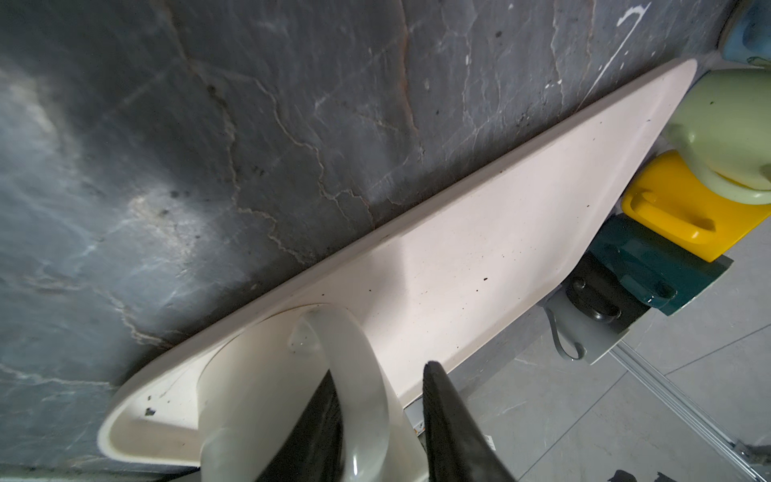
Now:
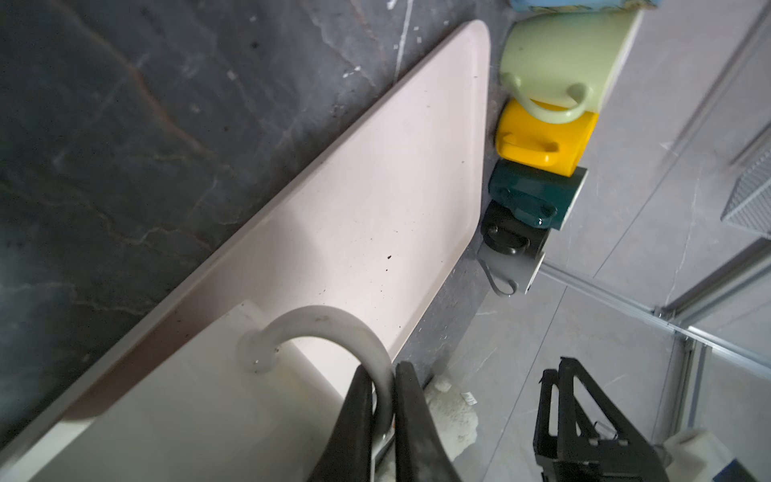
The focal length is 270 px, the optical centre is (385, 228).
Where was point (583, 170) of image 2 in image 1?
[729, 261]
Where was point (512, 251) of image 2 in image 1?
[597, 315]
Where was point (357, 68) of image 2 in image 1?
[559, 81]
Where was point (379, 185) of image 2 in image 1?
[515, 206]
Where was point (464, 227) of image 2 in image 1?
[553, 271]
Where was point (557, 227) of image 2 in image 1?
[668, 311]
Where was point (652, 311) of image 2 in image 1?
[732, 444]
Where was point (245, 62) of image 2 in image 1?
[483, 49]
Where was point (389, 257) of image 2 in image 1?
[485, 279]
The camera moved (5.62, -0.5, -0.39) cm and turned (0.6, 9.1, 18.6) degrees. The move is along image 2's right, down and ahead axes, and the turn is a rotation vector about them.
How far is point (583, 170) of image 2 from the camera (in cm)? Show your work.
Match in image 1: (729, 261)
Lens distortion: small
Corrected for the turn = (729, 261) rotated by (-0.6, -9.1, -18.6) degrees = (629, 171)
Disparity in x = 629 - 583 = 46 px
Pixels from centre = 629 - 385 = 244 px
Depth = (focal length × move right - pixels from centre × move ahead) / disparity = (270 × 5.62 - 244 × (-0.39)) / 46 = (1517.4 - (-95.16)) / 46 = 1612.56 / 46 = 35.1 cm
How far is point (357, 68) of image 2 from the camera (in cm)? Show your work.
Match in image 1: (559, 81)
Lens distortion: small, but non-square pixels can throw off triangulation
Depth ≈ 15.3 cm
